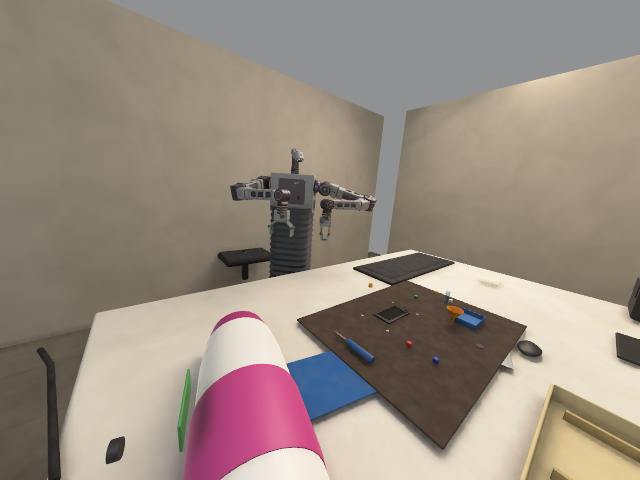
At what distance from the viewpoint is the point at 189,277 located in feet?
7.83

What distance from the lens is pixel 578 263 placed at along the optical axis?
7.132ft

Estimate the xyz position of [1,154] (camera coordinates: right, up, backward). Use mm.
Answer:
(-2124, 570, -1508)

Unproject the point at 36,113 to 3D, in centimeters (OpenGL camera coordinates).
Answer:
(-195.6, 87.3, -156.0)

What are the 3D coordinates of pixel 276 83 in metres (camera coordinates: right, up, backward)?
(-0.484, 1.743, -2.518)

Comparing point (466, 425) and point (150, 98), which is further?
point (150, 98)

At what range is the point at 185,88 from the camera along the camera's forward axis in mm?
2033

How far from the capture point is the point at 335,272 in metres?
1.63

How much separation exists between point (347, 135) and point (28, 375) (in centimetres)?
380.4

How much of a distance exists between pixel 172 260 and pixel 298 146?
1.93 m

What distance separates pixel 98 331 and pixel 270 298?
0.66m

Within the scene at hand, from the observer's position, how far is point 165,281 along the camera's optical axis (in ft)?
7.41

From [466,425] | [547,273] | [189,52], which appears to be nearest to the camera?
[466,425]

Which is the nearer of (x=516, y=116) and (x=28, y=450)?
(x=28, y=450)

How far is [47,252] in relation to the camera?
5.670 ft

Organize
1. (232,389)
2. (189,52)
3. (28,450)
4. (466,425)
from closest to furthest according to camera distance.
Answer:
1. (232,389)
2. (466,425)
3. (28,450)
4. (189,52)

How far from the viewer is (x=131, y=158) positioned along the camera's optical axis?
1910 millimetres

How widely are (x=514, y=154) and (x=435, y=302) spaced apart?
232.9cm

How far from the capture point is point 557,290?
158.3 cm

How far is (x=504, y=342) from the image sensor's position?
919 mm

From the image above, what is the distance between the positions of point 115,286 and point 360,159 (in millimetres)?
3364

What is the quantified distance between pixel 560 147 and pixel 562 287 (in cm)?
138.3

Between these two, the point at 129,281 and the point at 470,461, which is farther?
the point at 129,281
